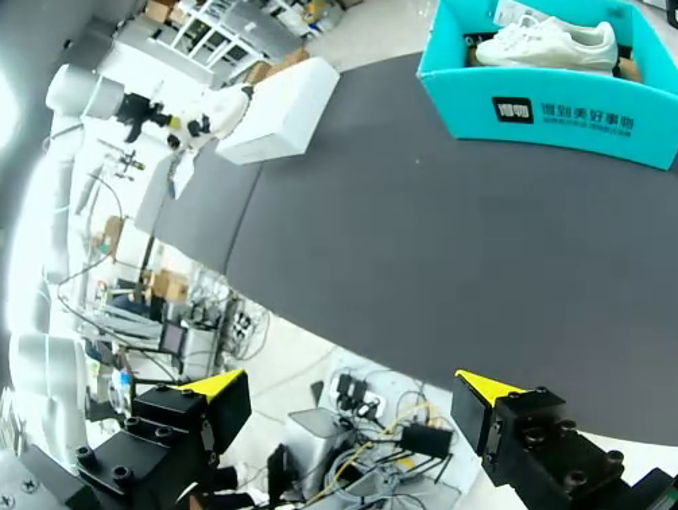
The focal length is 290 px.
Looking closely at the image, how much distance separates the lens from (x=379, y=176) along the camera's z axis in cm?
53.2

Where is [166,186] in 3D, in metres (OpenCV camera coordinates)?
(-1.198, -0.490, 1.691)

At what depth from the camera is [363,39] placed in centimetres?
223.6

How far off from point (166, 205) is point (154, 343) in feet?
4.00

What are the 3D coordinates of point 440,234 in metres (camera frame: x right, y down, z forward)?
(0.156, -0.034, 0.424)

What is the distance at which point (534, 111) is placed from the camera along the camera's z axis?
0.954ft

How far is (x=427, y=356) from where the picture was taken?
14.99 inches

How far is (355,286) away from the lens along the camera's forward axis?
1.628 ft

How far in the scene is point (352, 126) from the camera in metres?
0.63

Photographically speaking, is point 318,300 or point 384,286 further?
point 318,300

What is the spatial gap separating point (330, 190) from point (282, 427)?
4.865ft

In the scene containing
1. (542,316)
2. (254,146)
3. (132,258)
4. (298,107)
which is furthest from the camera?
(132,258)

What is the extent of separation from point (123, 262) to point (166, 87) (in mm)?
2911

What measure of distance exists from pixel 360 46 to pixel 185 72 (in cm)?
339.4

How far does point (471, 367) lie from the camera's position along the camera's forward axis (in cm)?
33.8

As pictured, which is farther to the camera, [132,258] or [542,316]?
[132,258]

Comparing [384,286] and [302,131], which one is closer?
[384,286]

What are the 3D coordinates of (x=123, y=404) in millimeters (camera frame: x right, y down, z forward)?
(-1555, 1007, 1384)

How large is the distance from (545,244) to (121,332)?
8.180 ft

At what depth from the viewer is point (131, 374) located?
1443 mm

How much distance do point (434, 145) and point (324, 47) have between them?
310.6 centimetres

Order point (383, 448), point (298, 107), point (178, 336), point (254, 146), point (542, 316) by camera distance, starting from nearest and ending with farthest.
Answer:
point (542, 316) < point (298, 107) < point (254, 146) < point (383, 448) < point (178, 336)

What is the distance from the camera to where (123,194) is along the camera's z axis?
3.34 meters
